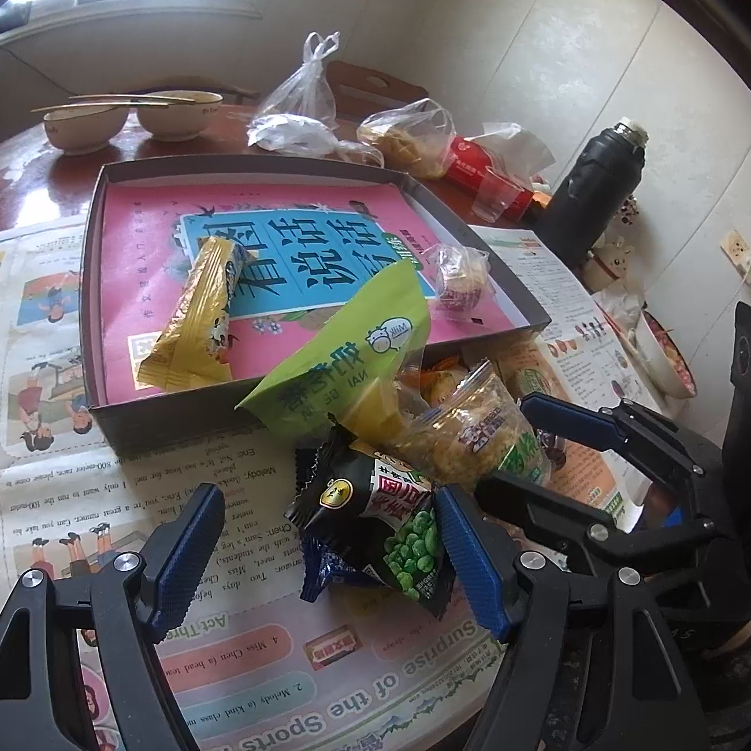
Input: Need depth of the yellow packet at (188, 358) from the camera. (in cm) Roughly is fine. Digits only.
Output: 13
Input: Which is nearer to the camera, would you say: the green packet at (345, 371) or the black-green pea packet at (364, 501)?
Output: black-green pea packet
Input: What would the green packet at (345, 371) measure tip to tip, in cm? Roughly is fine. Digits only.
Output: 7
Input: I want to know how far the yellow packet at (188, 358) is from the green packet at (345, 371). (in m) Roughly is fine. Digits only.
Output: 0.06
